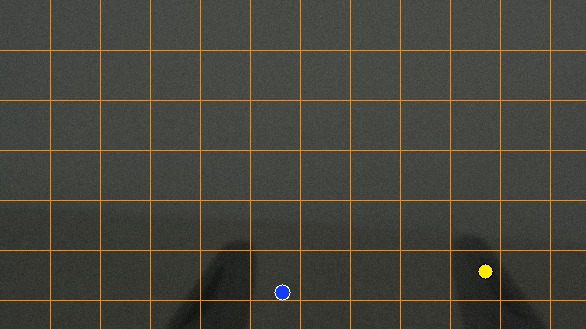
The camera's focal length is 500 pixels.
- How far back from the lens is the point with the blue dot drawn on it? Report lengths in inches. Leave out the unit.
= 15.8
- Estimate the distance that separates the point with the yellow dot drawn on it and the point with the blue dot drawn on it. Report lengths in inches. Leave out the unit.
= 12.8
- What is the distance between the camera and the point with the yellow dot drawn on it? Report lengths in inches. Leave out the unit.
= 3.5
